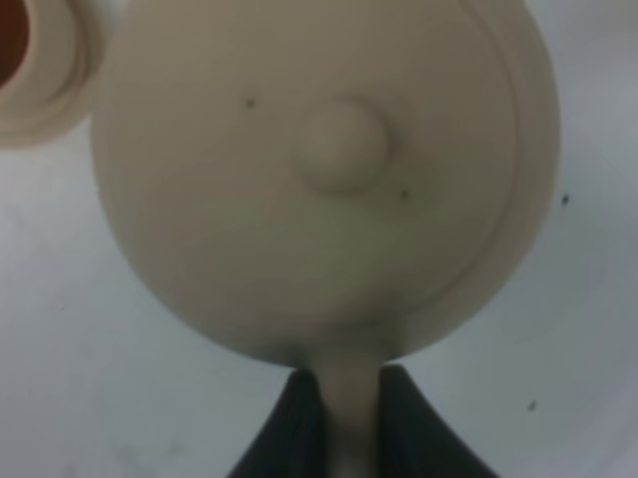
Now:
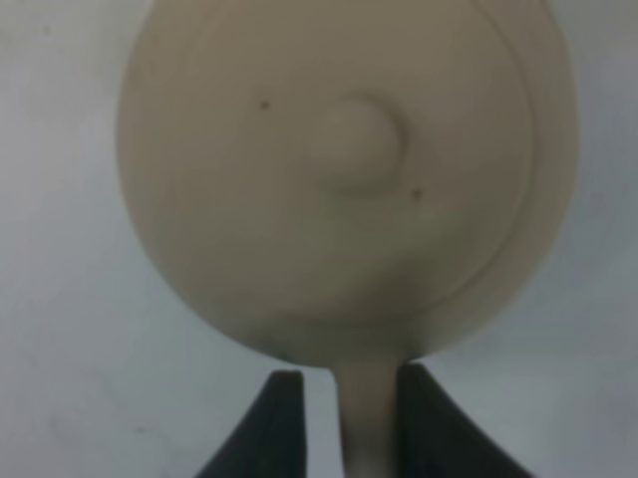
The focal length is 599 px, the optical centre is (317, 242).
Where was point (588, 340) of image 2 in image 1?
[477, 361]
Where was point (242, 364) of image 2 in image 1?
[240, 365]
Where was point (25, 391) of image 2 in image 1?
[75, 377]
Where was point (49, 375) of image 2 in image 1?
[96, 365]
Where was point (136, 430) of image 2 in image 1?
[154, 411]
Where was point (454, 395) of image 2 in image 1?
on the gripper
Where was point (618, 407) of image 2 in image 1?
[495, 411]
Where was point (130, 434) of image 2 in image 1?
[149, 414]
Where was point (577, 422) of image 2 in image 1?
[468, 420]
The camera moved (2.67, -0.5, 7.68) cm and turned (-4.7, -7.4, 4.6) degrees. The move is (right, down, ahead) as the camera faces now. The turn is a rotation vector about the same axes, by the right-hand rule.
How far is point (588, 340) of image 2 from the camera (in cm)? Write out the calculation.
In image 1: (477, 361)
Lens distortion: small
Corrected for the turn = (477, 361) rotated by (4.7, 7.4, -4.6) degrees = (568, 298)
Shift in y = 298 − 340 = -42 px
Pixels from centre = 298 − 242 = 56 px
Depth = (focal length × move down − pixels from centre × move ahead) ÷ shift = (599 × (-0.5) − 56 × 7.68) ÷ (-42) = (-299.5 − 430.08) ÷ (-42) = -729.58 ÷ (-42) = 17.4 cm
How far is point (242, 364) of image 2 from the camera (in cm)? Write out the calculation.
In image 1: (240, 365)
Lens distortion: small
Corrected for the turn = (240, 365) rotated by (4.7, 7.4, -4.6) degrees = (326, 316)
Shift in x = 326 − 242 = 84 px
Pixels from centre = 326 − 317 = 9 px
Depth = (focal length × move right − pixels from centre × move ahead) ÷ shift = (599 × 2.67 − 9 × 7.68) ÷ 84 = (1599.33 − 69.12) ÷ 84 = 1530.21 ÷ 84 = 18.2 cm
